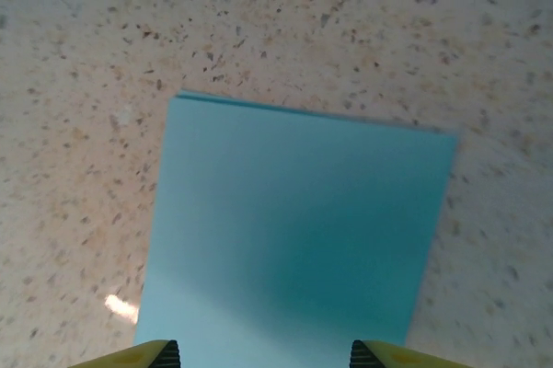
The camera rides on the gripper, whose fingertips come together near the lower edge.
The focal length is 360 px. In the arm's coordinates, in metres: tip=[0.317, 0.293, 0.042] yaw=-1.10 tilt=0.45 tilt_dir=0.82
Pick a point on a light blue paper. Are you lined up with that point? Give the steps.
Light blue paper: pixel (296, 216)
Where the gripper would land: (280, 317)
Error right in the image ~ 0.006 m
Error up in the image ~ 0.035 m
Image right, in the arm's axes = (cos(yaw), sin(yaw)) = (cos(-1.10), sin(-1.10)) = (0.454, -0.891)
Image up, in the arm's axes = (-sin(yaw), cos(yaw)) = (0.891, 0.454)
Move = error right * image right + error up * image up = 0.006 * (0.454, -0.891) + 0.035 * (0.891, 0.454) = (0.034, 0.011) m
New position = tip + move = (0.317, 0.293) + (0.034, 0.011) = (0.351, 0.304) m
Distance to move = sqrt(0.034**2 + 0.011**2) = 0.036 m
Lined up (within 0.02 m)? 0.036 >= 0.02, so no
